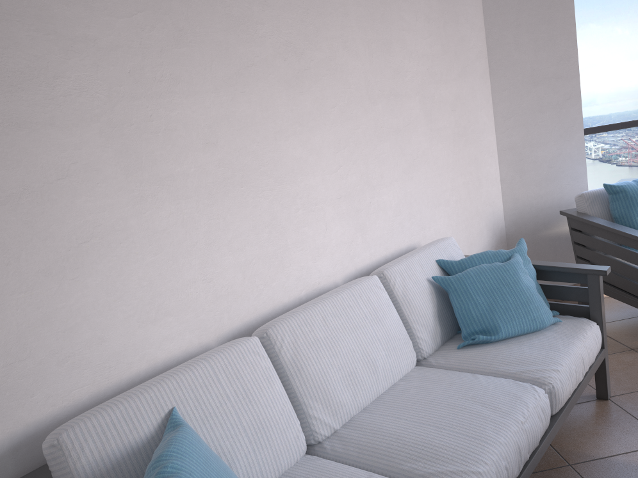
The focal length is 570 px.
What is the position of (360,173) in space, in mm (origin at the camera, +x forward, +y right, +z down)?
(2467, 179, -284)

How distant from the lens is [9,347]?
4.46 ft

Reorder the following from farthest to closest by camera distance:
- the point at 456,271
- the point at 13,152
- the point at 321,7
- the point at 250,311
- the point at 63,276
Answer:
the point at 456,271 > the point at 321,7 > the point at 250,311 > the point at 63,276 > the point at 13,152

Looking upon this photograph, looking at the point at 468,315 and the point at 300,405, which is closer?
the point at 300,405

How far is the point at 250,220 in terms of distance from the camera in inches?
77.3

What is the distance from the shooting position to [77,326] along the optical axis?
149 centimetres

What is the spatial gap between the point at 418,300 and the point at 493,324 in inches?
12.1

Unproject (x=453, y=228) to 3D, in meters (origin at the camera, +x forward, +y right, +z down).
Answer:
(3.14, 0.75, -0.06)

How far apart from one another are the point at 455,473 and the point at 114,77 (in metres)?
1.42

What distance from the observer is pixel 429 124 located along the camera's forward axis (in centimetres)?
295

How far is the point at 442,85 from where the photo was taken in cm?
306

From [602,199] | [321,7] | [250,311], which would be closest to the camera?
[250,311]

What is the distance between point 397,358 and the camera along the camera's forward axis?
6.88ft

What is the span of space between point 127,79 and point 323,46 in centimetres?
94

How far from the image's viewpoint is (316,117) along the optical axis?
7.37 feet

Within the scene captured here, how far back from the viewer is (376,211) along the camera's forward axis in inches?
101

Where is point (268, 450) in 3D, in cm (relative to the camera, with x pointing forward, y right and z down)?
(158, -14, 59)

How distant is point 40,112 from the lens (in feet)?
4.66

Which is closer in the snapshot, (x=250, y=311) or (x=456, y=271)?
(x=250, y=311)

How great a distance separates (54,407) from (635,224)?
304cm

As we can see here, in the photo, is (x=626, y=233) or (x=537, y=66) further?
(x=537, y=66)

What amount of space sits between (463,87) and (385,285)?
5.08ft

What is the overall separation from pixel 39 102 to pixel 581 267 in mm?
2140
